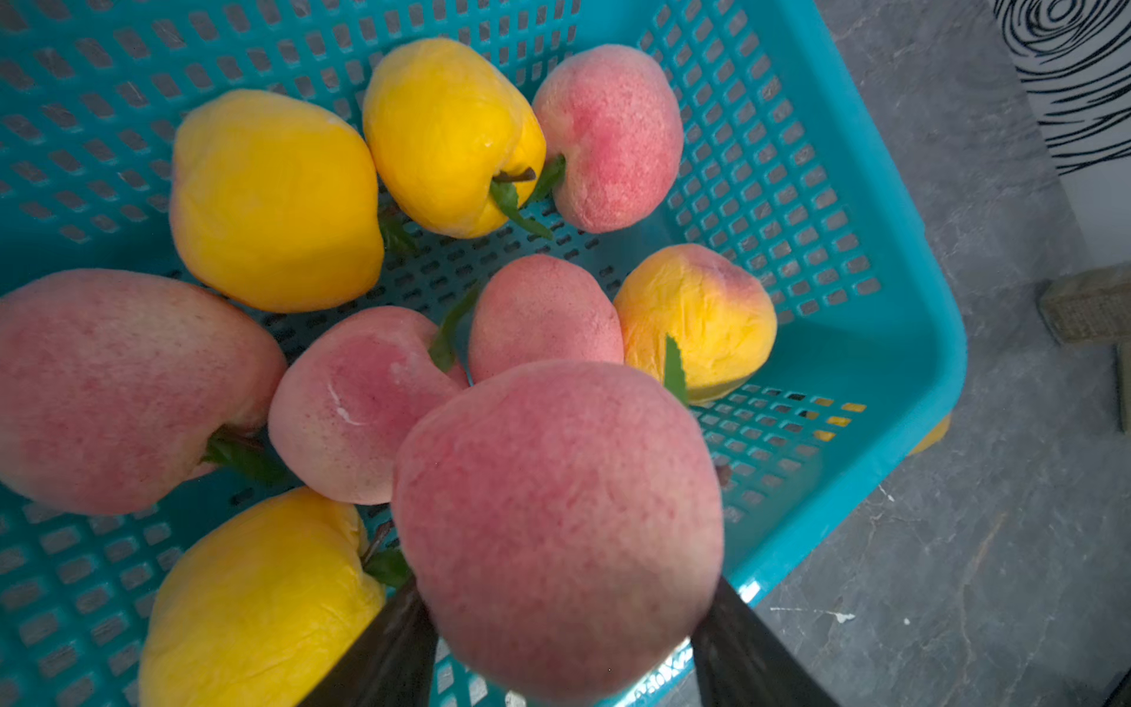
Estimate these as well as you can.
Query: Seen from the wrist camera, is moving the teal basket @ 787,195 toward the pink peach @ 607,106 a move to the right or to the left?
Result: Left
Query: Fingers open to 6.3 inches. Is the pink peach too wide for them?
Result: Nope
